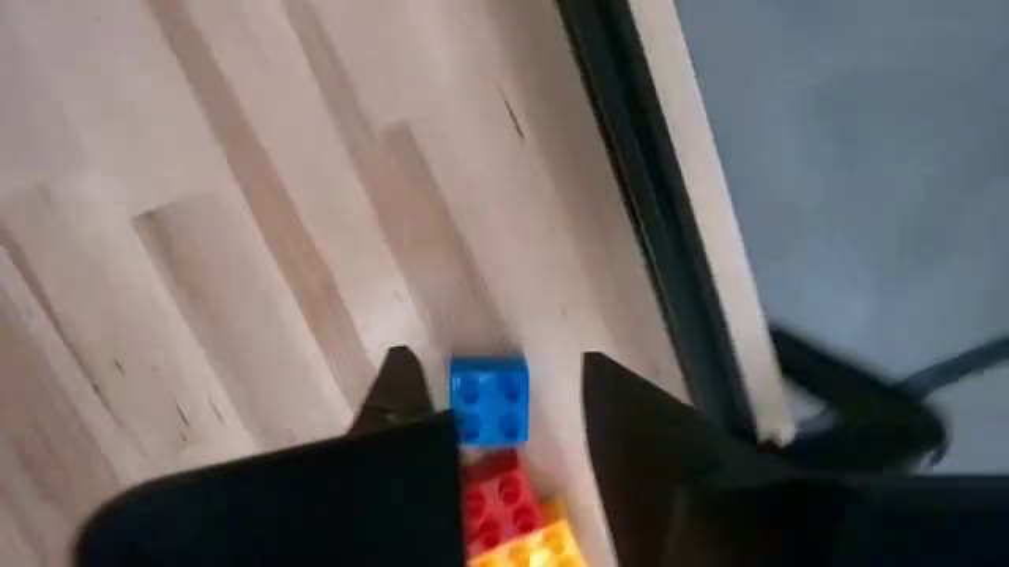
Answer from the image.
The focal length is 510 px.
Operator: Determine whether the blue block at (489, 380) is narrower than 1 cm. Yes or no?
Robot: no
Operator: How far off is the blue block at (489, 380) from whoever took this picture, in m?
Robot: 0.203 m from the camera.
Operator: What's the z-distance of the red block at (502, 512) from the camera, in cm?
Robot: 21.3 cm or so.
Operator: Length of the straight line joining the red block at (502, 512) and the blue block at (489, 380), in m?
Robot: roughly 0.058 m
